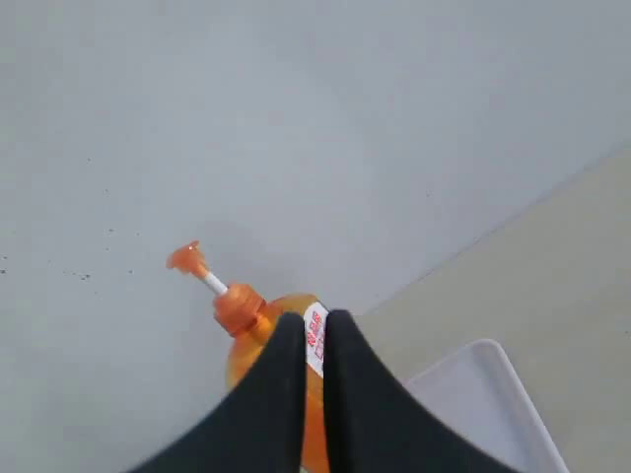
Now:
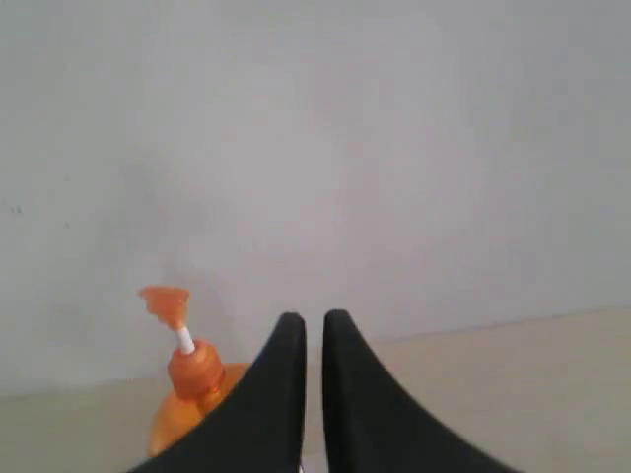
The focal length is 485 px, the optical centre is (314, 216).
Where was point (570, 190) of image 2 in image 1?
[548, 14]
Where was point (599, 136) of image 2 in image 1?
out of view
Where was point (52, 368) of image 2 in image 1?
[157, 387]
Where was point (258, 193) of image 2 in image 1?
[256, 153]
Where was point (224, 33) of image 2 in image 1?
[160, 19]
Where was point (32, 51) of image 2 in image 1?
[18, 114]
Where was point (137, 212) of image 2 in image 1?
[163, 217]
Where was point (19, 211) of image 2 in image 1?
[70, 259]
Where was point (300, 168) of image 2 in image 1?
[282, 113]
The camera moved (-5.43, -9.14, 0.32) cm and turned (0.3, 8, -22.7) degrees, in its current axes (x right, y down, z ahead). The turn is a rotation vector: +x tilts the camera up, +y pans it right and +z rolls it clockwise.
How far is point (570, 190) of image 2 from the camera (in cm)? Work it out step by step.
Same point in image 1: (548, 14)
Lens distortion: small
Corrected for the turn = (548, 14) rotated by (-0.3, -8, 22.7) degrees = (525, 116)
Disparity in y = 116 - 190 = -74 px
Pixels from centre = 116 - 216 = -100 px
Depth = (focal length * move down - pixels from centre * move ahead) / disparity = (485 * (-9.14) - (-100) * 0.32) / (-74) = (-4432.9 - (-32)) / (-74) = -4400.9 / (-74) = 59.5 cm
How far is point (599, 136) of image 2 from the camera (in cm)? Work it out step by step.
Same point in image 1: out of view, so can't triangulate
Depth by eye ≈ 57.1 cm
